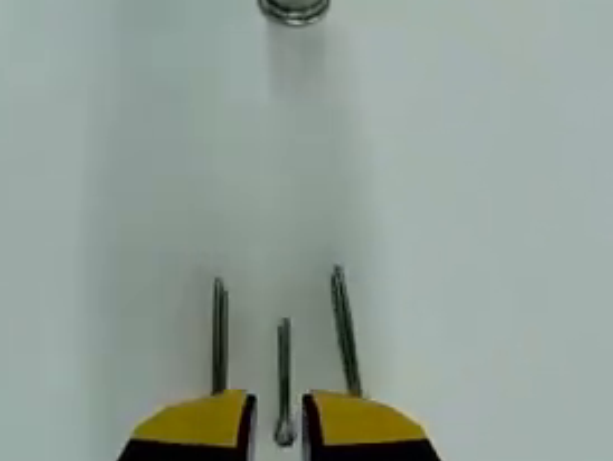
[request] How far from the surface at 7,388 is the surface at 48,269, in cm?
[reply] 4.3cm
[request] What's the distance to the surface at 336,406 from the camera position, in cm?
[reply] 10.2cm
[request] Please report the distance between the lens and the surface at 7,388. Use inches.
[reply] 4.9in
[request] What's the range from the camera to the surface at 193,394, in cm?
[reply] 13.1cm
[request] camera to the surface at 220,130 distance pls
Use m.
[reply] 0.146m
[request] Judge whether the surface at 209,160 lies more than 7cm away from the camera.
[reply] yes
